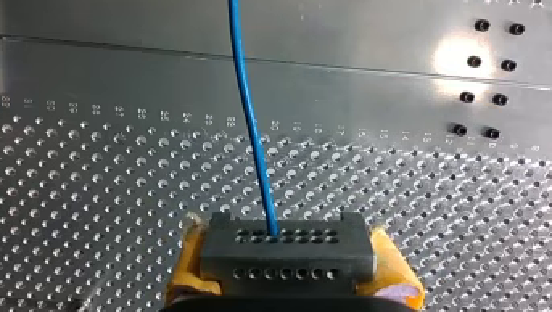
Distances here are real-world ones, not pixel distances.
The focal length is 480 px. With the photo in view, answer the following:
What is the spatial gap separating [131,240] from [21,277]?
0.118 metres

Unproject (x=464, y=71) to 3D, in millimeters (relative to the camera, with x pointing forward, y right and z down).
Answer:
(427, 164, -73)

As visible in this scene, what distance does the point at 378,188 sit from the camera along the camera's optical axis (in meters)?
0.456

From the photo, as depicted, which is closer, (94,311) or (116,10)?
(116,10)

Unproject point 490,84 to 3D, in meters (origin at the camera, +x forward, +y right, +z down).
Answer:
(0.430, 0.188, -0.063)

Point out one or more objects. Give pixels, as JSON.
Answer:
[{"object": "cable", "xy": [250, 111]}, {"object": "grey connector", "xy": [285, 253]}]

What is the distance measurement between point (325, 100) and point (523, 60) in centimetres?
17.3

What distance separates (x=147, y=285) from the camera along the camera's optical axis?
0.483 meters

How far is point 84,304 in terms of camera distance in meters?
0.487

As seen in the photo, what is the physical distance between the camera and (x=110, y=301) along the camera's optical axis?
49.0cm

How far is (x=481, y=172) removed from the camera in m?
0.452

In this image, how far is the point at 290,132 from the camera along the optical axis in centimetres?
44.2

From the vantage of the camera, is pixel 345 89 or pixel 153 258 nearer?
pixel 345 89

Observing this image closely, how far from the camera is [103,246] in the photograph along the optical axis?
0.471 m

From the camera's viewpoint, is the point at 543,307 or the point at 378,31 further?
the point at 543,307

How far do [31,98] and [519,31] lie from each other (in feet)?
1.393

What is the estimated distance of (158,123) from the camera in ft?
1.440

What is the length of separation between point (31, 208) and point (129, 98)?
14.5 cm
